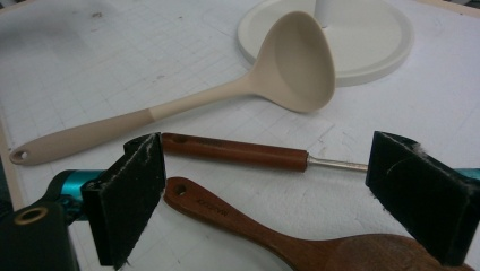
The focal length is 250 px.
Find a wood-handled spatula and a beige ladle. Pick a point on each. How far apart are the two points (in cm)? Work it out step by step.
Wood-handled spatula: at (234, 151), depth ≈ 19.4 cm
Beige ladle: at (283, 72), depth ≈ 23.4 cm
Gap in the image plane ≈ 8.6 cm
Depth gap = 23.4 - 19.4 = 4.0 cm
Distance = √(gap in the image plane² + depth gap²) = √(8.6² + 4.0²) = 9.5 cm
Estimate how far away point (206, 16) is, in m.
0.374
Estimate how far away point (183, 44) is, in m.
0.329
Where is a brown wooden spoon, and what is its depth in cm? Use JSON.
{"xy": [294, 239], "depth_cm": 15.0}
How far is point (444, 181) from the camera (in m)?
0.064
